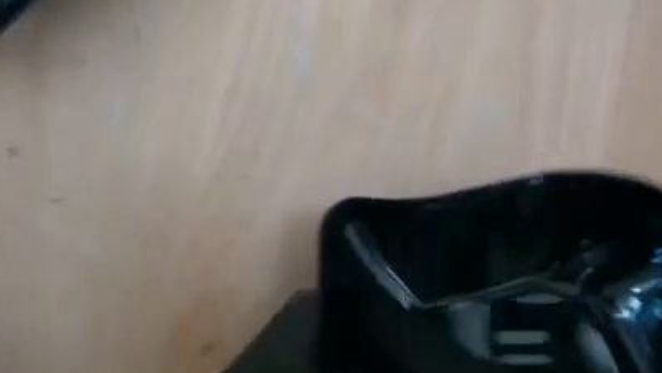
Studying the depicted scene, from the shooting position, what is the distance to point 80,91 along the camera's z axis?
0.10 metres

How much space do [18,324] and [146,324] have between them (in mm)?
23

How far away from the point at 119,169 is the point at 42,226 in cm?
1.8

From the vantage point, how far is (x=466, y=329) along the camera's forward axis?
109mm

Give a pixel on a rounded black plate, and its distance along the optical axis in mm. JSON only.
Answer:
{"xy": [543, 332], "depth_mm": 113}

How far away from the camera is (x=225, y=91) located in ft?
0.36

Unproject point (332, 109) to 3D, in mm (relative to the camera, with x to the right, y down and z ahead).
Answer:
(0, -17, 118)

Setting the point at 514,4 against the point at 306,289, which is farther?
the point at 514,4

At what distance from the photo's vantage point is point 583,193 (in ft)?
0.39

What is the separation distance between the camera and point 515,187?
11.7 cm

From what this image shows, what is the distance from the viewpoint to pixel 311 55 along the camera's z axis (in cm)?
11.8

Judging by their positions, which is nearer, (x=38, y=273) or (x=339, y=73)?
(x=38, y=273)

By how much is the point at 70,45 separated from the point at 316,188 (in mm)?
57

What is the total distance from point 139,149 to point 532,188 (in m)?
0.08

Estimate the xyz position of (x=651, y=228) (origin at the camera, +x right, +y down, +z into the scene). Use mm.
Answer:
(70, 10, 124)

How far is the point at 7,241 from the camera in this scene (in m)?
0.09

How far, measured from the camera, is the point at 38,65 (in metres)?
0.10

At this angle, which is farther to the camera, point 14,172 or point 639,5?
point 639,5
